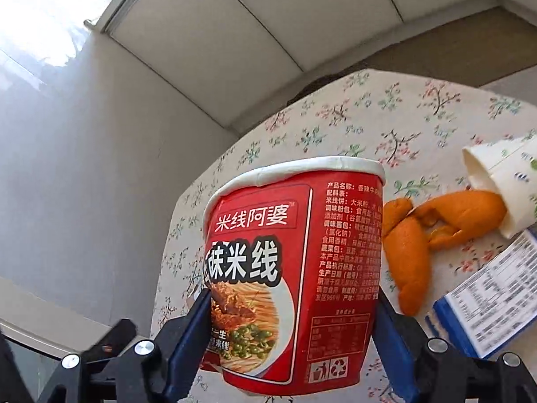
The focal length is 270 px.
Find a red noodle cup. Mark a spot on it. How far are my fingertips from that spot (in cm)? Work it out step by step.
Where the fingertips would meet: at (293, 300), depth ≈ 12.9 cm
Red noodle cup: at (292, 234), depth ≈ 9.2 cm
Ahead = object depth − fingertip depth = 9.2 − 12.9 = -3.7 cm
Right of the fingertips ≈ -0.1 cm
Down from the fingertips ≈ -3.3 cm
Total distance = √(ahead² + right² + down²) = √((-3.7)² + (-0.1)² + (-3.3)²) = 5.0 cm
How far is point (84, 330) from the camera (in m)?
0.32
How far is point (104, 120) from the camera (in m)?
0.58
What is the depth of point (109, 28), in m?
0.61
